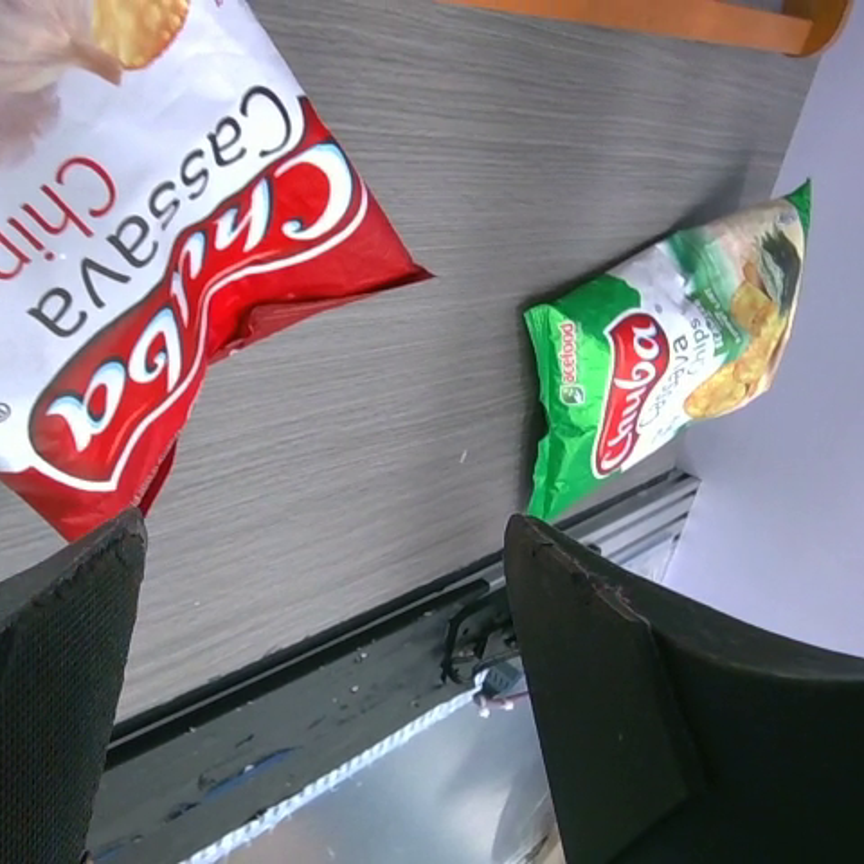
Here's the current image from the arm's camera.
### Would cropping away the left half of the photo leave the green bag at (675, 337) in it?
yes

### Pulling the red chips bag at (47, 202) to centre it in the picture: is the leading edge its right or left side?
right

